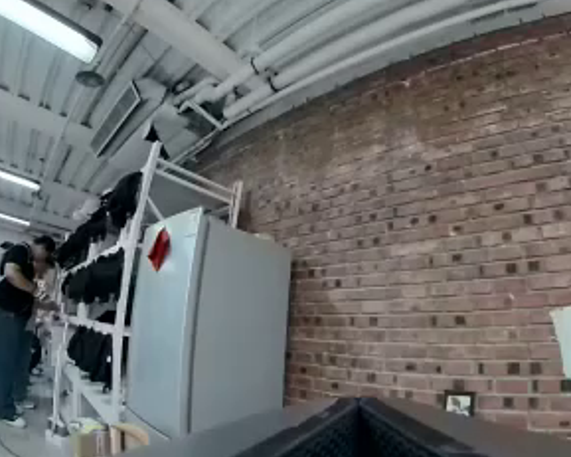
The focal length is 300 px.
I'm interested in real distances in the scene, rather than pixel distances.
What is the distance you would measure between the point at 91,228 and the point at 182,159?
39.65 inches

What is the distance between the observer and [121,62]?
226.1cm

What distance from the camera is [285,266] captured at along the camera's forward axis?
1468 millimetres

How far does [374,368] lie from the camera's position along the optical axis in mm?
1095

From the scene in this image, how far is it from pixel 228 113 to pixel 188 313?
1.54m

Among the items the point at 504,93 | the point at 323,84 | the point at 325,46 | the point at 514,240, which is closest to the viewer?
the point at 514,240

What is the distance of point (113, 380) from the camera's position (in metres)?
1.24

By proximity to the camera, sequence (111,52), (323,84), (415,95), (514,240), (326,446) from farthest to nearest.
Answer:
(111,52)
(323,84)
(415,95)
(514,240)
(326,446)

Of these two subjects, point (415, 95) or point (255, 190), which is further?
point (255, 190)

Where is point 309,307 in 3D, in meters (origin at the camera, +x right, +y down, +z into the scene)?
(0.108, 0.386, 1.424)

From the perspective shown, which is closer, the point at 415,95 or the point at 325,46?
the point at 415,95

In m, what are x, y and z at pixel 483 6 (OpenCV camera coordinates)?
(0.905, -1.144, 1.099)

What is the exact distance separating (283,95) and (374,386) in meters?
1.71

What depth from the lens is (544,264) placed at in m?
0.77

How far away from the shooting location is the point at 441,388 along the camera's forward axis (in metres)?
0.89

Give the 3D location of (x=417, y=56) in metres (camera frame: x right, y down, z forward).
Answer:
(0.687, -0.978, 1.437)

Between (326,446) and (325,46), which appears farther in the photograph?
(325,46)

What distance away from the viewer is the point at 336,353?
1.24 m

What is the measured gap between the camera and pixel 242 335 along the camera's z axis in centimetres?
119.7

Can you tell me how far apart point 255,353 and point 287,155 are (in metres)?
1.21

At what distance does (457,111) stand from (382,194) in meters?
0.53

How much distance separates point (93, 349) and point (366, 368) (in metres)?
1.32

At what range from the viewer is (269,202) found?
1878mm
